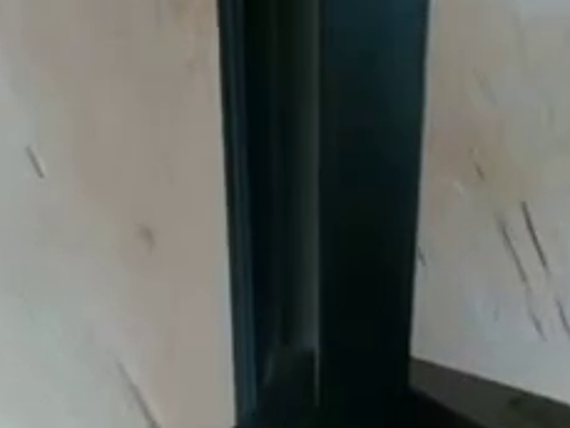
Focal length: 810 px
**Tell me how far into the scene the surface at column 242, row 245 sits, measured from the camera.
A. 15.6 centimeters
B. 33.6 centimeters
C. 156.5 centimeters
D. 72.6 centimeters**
A

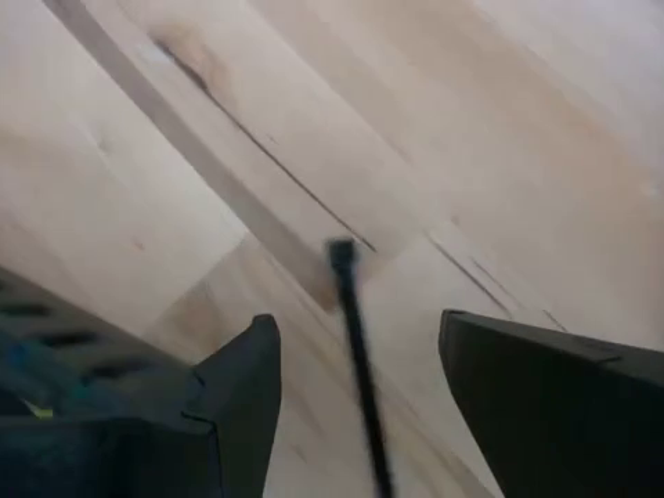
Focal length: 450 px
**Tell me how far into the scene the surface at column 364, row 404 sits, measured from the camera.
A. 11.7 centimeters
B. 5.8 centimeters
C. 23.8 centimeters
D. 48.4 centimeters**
A

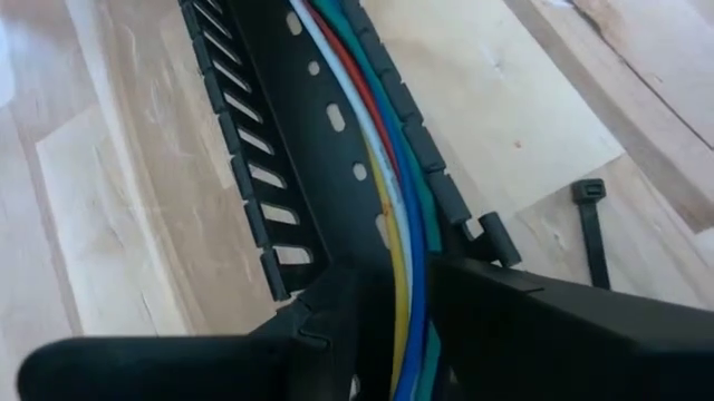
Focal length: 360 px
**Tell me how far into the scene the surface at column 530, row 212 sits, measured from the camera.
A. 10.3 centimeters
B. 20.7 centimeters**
A

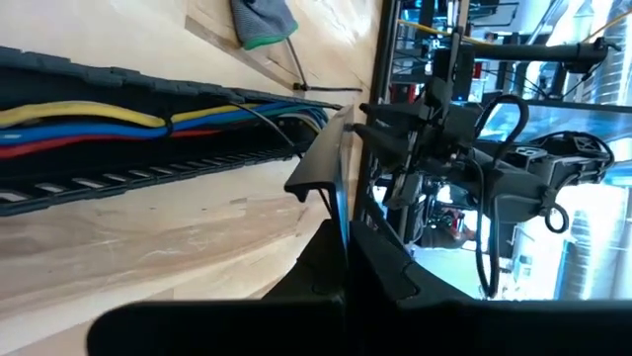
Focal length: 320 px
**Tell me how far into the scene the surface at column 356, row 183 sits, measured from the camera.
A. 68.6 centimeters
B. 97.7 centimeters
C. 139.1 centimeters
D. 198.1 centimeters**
A

